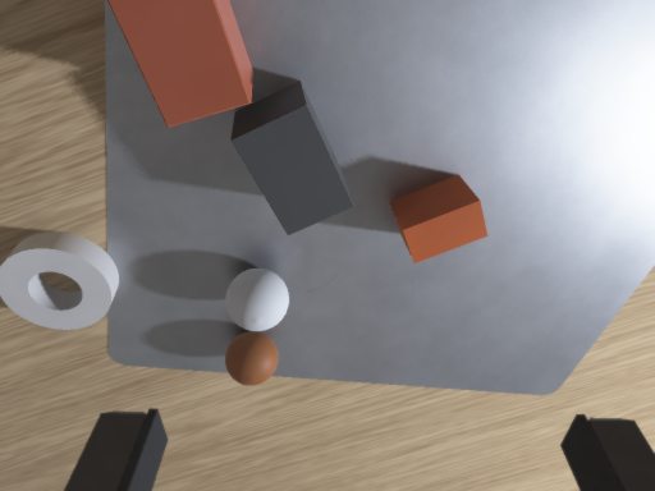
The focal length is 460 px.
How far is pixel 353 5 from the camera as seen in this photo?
0.781 ft

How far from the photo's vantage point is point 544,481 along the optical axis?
0.55m

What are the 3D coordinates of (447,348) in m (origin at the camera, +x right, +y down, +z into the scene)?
(0.104, 0.089, 0.396)

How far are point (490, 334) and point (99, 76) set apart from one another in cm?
34.5

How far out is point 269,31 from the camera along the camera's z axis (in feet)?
0.79

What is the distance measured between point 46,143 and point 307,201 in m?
0.15

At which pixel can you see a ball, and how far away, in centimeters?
(257,299), 29.2 centimeters

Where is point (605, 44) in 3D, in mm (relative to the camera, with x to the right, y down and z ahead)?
(161, -117, 265)

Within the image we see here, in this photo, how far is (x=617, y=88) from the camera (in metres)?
0.28

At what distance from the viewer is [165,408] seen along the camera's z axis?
0.40m

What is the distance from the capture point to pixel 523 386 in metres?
0.44

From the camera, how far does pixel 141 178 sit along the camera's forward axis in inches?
10.90

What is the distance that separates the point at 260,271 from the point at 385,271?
9.5 centimetres

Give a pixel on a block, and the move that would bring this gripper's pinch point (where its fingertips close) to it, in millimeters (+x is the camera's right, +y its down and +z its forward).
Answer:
(291,159), offset (-29, -92, 114)

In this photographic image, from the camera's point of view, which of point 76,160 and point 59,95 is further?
point 76,160

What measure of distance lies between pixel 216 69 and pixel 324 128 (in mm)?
93

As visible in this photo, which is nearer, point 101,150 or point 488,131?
point 101,150

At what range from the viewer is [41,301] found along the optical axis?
299mm

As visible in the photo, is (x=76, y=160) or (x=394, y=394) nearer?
(x=76, y=160)
